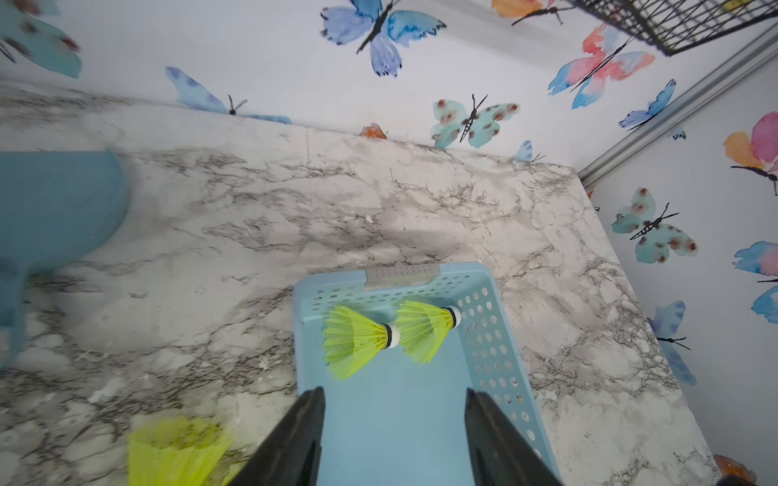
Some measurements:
Distance, please: fingertips to the small neon yellow-green plastic shuttlecocks at (358, 340). Roughly is fine.
Answer:
about 6 inches
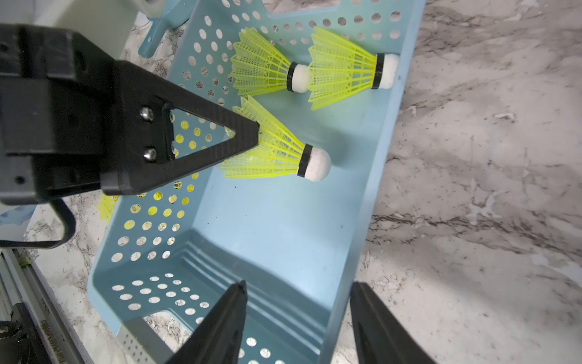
Distance, please: fingertips to the held shuttlecock at (283, 154). Roughly is fine.
Answer:
about 4 inches
